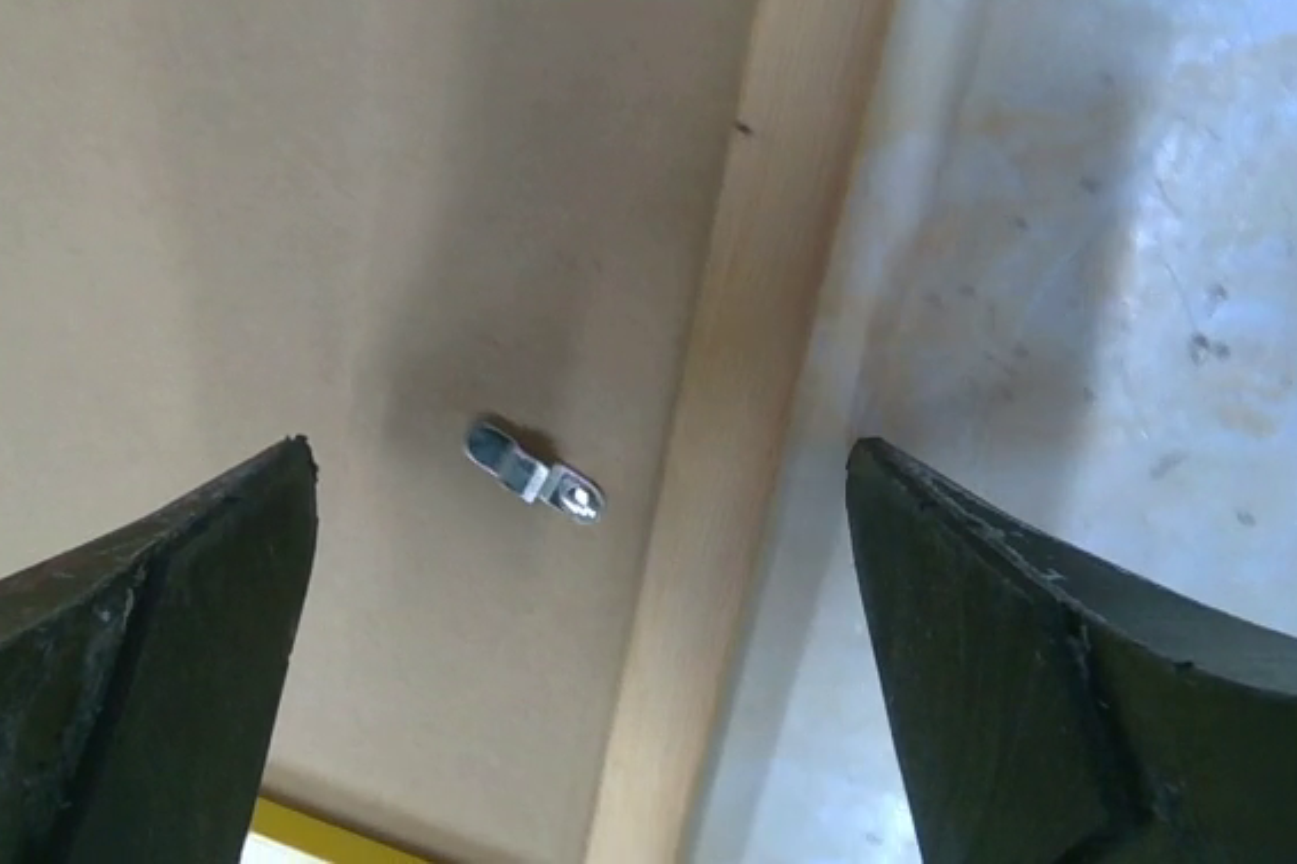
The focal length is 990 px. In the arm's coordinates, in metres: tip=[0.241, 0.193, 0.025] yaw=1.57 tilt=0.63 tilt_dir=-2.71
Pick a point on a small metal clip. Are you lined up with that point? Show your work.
Small metal clip: at (548, 484)
Spot straight below the gripper: (601, 431)
Offset right in the image ≈ -0.009 m
Offset up in the image ≈ -0.011 m
Image right, in the arm's axes = (cos(yaw), sin(yaw)) = (cos(1.57), sin(1.57)) = (0.001, 1.000)
Image up, in the arm's axes = (-sin(yaw), cos(yaw)) = (-1.000, 0.001)
Move = offset right × image right + offset up × image up = -0.009 × (0.001, 1.000) + (-0.011) × (-1.000, 0.001) = (0.011, -0.009) m
Target = tip + move = (0.241, 0.193) + (0.011, -0.009) = (0.252, 0.184) m
Length of the move = √(0.011² + (-0.009)²) = 0.014 m
Lined up (within 0.02 m)? 0.014 < 0.02, so yes
